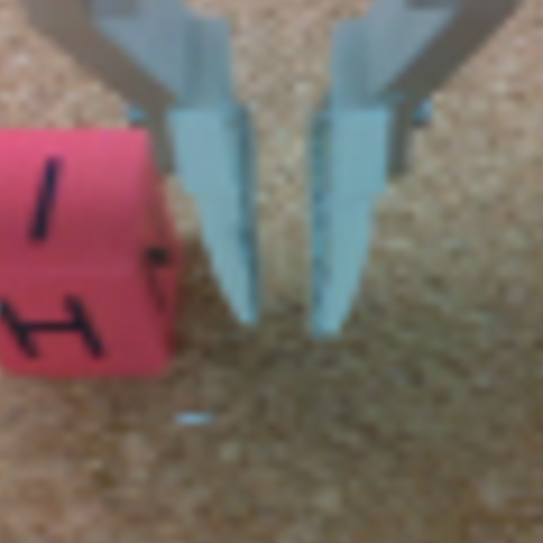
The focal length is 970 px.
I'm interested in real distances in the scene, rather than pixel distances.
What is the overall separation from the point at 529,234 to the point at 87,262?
96mm

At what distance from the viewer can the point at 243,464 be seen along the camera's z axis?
7.17 inches

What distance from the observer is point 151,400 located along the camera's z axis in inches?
7.54

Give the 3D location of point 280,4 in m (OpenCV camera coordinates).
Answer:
(0.002, -0.071, 0.256)

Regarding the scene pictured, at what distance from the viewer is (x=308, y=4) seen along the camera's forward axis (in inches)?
10.03

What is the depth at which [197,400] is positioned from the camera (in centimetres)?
19.1

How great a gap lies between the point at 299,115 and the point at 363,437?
0.280 ft

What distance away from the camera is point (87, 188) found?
176 millimetres

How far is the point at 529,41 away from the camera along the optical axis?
24.0cm

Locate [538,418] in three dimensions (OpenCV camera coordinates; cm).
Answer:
(5.1, 2.8, 18.2)

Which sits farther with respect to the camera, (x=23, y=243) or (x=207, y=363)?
(x=207, y=363)

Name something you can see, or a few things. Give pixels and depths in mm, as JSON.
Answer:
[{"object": "pink block", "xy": [59, 271], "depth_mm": 167}]

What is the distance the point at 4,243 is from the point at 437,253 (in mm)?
89

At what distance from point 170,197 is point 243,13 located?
6.4 cm

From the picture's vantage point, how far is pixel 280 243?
211 mm

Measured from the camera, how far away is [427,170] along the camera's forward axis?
219 millimetres
